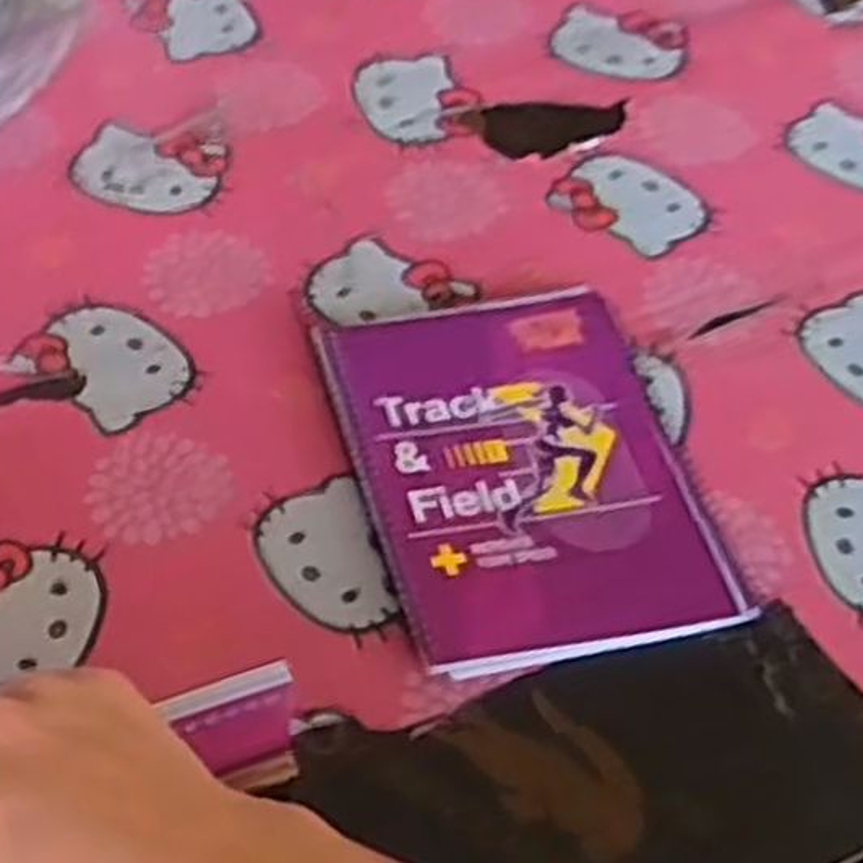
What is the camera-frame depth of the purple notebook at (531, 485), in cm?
60.6
